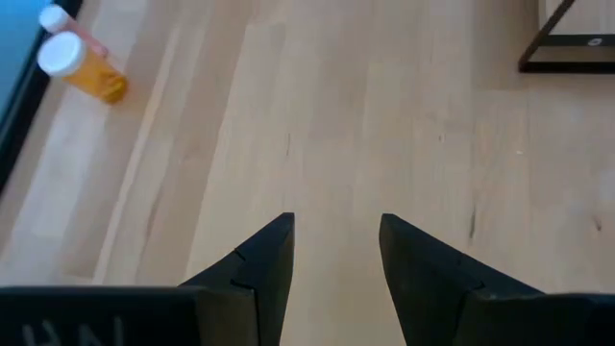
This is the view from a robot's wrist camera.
Closer to the TCP: the smaller bottle at pixel (57, 16) or the orange bottle at pixel (82, 69)?
Answer: The orange bottle.
